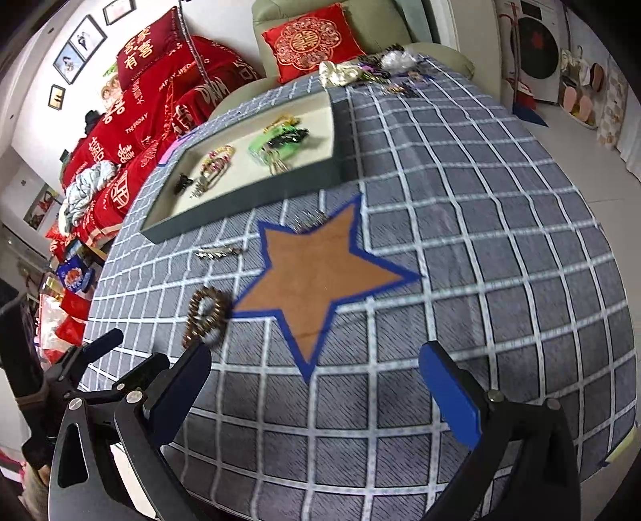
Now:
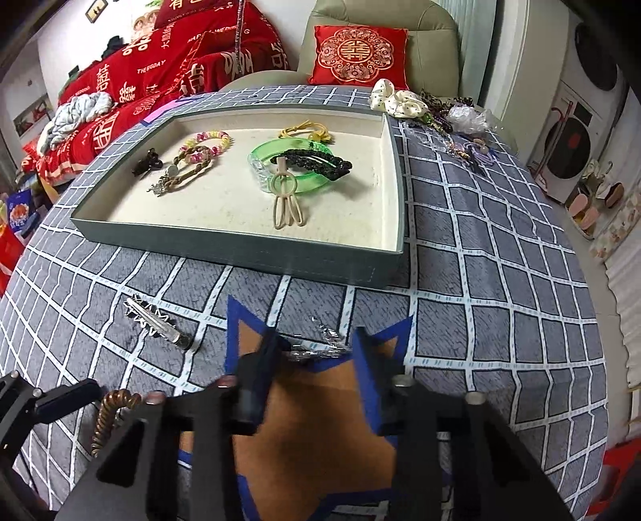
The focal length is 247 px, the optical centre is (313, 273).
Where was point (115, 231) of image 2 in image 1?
[178, 221]
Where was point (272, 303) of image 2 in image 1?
[280, 214]
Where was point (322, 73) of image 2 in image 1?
[287, 70]
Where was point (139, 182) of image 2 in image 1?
[180, 197]
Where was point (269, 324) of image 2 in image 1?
[281, 223]
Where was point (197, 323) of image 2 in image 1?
[242, 241]
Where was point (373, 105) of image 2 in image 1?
[324, 84]
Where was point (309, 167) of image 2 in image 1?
[283, 142]
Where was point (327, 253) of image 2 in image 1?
[296, 173]
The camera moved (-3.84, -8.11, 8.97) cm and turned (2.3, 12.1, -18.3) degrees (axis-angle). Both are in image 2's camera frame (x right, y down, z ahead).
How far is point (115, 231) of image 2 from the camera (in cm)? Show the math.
Match in image 1: (178, 221)
Lens distortion: too large to triangulate
Depth by eye ≈ 14.4 cm
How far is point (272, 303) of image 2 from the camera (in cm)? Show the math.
Match in image 1: (280, 214)
Lens distortion: small
With the camera's turn undone = (280, 214) rotated by (-2.3, -12.1, 18.3) degrees = (246, 206)
Disparity in y = 206 - 303 = -97 px
Pixels from centre = 206 - 273 = -67 px
Depth = (focal length × move down - pixels from centre × move ahead) / disparity = (247 × (-8.11) - (-67) × 8.97) / (-97) = (-2003.17 - (-600.99)) / (-97) = -1402.18 / (-97) = 14.5 cm
